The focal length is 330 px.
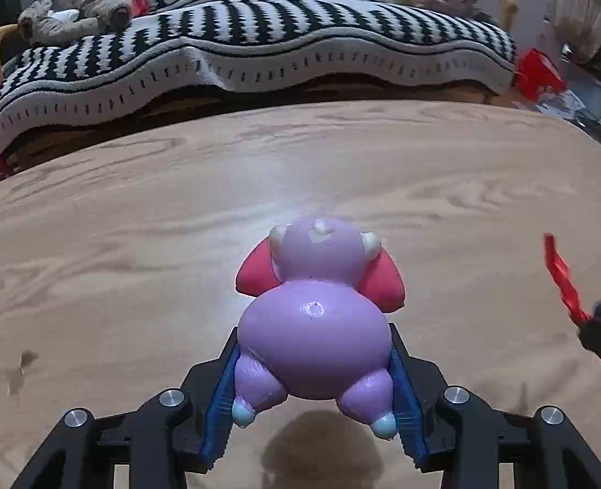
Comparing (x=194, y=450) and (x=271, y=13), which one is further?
(x=271, y=13)

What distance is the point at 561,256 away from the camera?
255 mm

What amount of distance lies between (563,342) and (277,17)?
2.871ft

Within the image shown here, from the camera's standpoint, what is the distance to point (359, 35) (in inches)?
28.65

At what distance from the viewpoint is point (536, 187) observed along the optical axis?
0.322 meters

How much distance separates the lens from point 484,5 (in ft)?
2.965

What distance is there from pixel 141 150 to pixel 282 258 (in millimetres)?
312

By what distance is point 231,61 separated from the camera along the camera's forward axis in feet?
2.301

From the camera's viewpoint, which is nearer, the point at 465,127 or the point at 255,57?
the point at 465,127

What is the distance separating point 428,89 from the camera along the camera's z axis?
0.870 metres

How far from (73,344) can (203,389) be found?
0.182 m

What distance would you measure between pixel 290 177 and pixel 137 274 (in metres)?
0.163

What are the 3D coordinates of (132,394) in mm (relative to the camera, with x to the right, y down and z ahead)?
(-107, 94, 177)

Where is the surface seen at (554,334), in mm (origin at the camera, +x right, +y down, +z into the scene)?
(202, 72, 203)

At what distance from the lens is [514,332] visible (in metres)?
0.207

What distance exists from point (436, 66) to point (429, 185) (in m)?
0.732

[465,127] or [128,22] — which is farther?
[128,22]

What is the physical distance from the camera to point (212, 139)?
354 mm

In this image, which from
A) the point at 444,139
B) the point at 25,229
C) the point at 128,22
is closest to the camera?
the point at 25,229

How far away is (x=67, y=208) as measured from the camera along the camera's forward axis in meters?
0.284

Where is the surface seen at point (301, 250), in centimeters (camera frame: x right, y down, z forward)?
(0.0, 0.2, 11.1)

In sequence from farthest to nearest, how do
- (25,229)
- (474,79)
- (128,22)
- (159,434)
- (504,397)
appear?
1. (474,79)
2. (128,22)
3. (25,229)
4. (504,397)
5. (159,434)

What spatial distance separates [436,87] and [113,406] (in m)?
1.047
